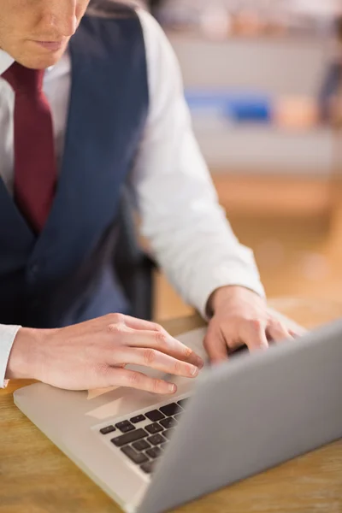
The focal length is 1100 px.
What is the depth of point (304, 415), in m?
0.954
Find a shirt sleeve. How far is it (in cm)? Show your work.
Pixel: (184, 190)
Opposite edges: (140, 10), (204, 315)
Size in the image = √((204 − 140)² + (315 − 10)²) = 312 px
Real size ≈ 39.9 cm
Distance from the camera = focal length × real size / size in the image = 1100 × 39.9 / 312 = 140.7 cm
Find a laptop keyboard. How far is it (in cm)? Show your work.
Pixel: (146, 434)
Opposite edges: (121, 451), (186, 399)
Size in the image = √((186 − 121)² + (451 − 399)²) = 83 px
Real size ≈ 7.5 cm
Distance from the camera = focal length × real size / size in the image = 1100 × 7.5 / 83 = 99.4 cm
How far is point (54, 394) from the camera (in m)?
1.072
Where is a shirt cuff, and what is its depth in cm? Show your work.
Pixel: (227, 281)
Opposite edges: (193, 304), (257, 276)
Size in the image = √((257 − 193)² + (304 − 276)²) = 70 px
Real size ≈ 8.0 cm
Distance from the camera = focal length × real size / size in the image = 1100 × 8.0 / 70 = 125.7 cm
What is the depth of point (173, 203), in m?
1.410
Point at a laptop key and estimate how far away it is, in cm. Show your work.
Pixel: (129, 438)
Opposite edges: (112, 443), (147, 433)
Size in the image = √((147 − 112)² + (443 − 433)²) = 36 px
Real size ≈ 3.3 cm
Distance from the camera = focal length × real size / size in the image = 1100 × 3.3 / 36 = 100.8 cm
